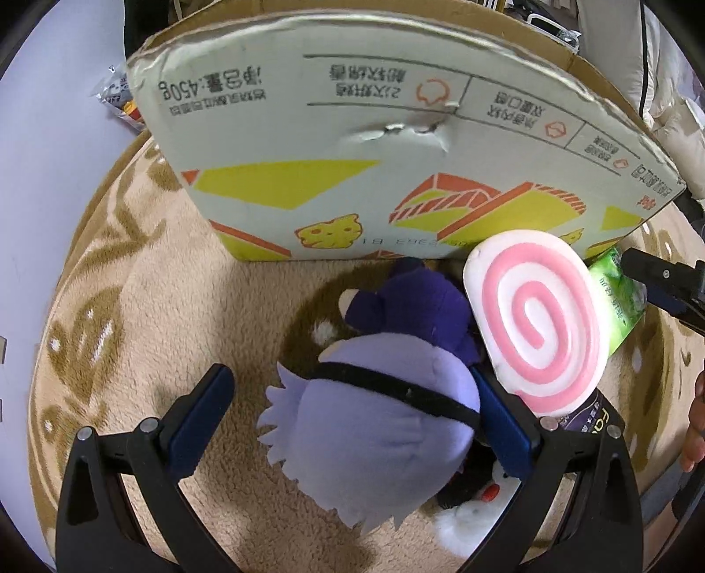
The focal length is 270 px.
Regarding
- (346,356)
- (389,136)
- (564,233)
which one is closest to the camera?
(389,136)

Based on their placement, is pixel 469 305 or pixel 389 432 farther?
pixel 469 305

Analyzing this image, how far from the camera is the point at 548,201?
8.3 centimetres

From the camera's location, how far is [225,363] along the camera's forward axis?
119 mm

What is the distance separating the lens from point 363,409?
74mm

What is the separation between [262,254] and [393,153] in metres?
0.081

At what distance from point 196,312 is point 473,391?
13.3cm

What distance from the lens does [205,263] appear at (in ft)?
0.453

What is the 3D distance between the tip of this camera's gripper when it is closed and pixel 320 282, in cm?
4.0

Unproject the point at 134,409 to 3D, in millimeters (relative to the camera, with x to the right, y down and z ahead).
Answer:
(-121, 69, 106)

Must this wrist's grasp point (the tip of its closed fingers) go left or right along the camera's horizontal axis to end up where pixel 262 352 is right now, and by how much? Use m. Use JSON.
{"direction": "left", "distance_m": 0.040}

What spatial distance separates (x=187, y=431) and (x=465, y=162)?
0.118m

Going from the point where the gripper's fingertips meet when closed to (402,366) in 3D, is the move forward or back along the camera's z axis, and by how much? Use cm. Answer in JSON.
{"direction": "back", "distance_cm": 5.1}

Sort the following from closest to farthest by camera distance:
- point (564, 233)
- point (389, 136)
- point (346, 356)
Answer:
point (389, 136) → point (346, 356) → point (564, 233)

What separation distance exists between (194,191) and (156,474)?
86 mm

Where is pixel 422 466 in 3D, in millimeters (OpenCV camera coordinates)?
(22, 54, 67)

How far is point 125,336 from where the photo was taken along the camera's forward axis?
122 mm

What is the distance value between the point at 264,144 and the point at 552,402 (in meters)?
0.129

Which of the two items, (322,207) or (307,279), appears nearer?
(322,207)

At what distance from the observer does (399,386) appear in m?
0.075

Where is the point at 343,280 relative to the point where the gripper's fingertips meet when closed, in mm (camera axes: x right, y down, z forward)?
(-2, -39, 4)

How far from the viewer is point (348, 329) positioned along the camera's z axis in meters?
0.126

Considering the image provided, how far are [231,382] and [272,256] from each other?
62 mm

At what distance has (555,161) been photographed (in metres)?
0.062

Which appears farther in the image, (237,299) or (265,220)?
(237,299)

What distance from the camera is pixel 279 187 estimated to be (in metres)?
0.081

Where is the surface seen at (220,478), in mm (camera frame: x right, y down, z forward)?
(-63, 92, 97)
